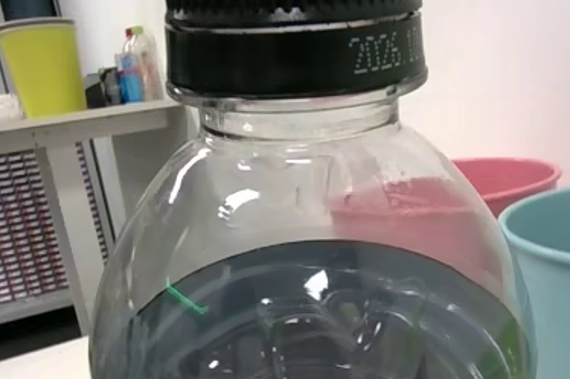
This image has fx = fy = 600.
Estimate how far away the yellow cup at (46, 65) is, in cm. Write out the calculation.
Actual size ≈ 17.8 cm
Edge pixels: (9, 71), (79, 61)
Size in pixels = √((79 − 9)² + (71 − 61)²) = 71 px
Depth = focal length × actual size / size in pixels = 600 × 17.8 / 71 = 150.4 cm
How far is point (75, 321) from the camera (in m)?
3.267
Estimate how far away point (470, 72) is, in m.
0.590
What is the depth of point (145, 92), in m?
1.614
